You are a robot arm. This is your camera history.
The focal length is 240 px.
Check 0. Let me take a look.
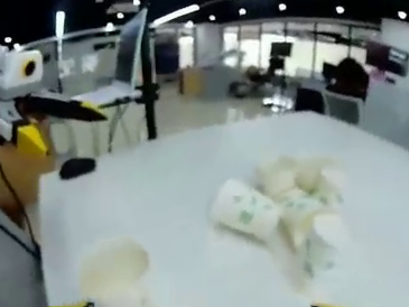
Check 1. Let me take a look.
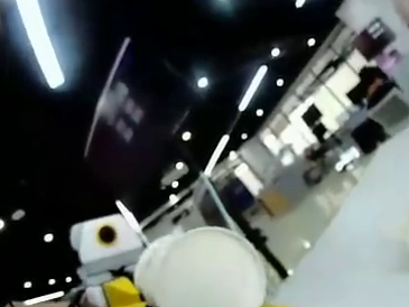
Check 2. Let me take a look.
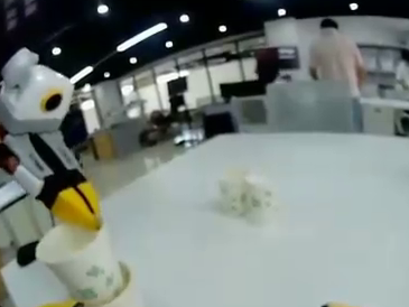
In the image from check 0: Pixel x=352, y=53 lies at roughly 14 ft from the camera.
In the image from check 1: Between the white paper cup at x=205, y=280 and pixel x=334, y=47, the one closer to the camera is the white paper cup at x=205, y=280.
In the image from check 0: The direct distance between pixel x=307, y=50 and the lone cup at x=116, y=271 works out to 20 ft.
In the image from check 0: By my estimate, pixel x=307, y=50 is 16 ft from the camera.
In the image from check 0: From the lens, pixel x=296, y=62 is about 17 ft away.
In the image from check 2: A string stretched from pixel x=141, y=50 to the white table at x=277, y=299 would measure 20 ft.
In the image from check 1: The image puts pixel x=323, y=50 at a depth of 15 ft.
